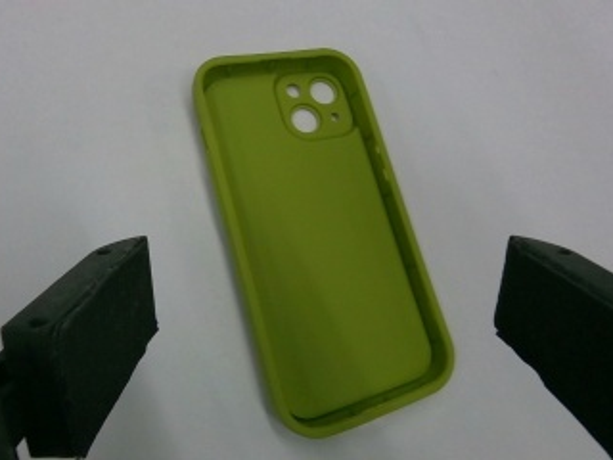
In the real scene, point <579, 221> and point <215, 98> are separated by 19.8 centimetres, point to point.
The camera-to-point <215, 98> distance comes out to 18.0 centimetres.
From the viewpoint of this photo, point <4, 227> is 14.6 centimetres away.
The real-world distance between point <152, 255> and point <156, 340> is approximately 3.2 centimetres.
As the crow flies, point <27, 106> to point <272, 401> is 14.9 centimetres.
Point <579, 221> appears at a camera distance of 22.6 centimetres.
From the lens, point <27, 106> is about 15.8 centimetres away.
